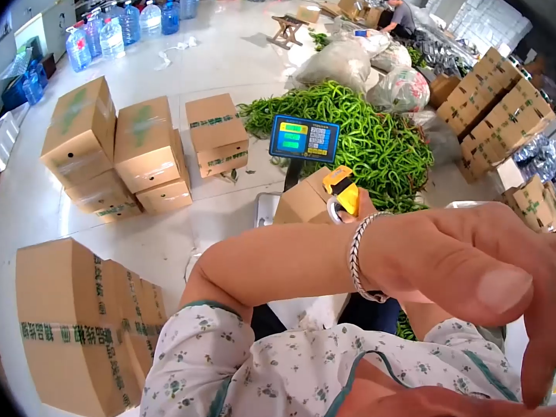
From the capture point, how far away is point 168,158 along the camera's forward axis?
0.733 m

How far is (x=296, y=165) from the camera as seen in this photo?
94.6 cm

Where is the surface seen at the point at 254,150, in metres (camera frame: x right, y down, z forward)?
(-0.126, -0.293, 1.186)

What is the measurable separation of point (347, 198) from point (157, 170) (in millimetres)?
639

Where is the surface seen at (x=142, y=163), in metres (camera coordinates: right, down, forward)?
(-0.453, -0.143, 0.685)

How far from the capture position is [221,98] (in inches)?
40.69

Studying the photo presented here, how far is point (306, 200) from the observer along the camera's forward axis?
24.96 inches

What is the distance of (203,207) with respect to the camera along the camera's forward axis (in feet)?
3.227

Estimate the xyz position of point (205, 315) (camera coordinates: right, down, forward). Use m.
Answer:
(-0.067, 0.094, 0.190)

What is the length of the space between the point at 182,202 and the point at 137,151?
1.127 feet

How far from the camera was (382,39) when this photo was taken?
1.744 meters

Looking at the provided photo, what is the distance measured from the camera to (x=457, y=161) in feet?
4.326

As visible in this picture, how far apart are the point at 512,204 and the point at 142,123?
1.898 meters

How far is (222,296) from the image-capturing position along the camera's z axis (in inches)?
8.79

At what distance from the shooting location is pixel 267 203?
37.42 inches
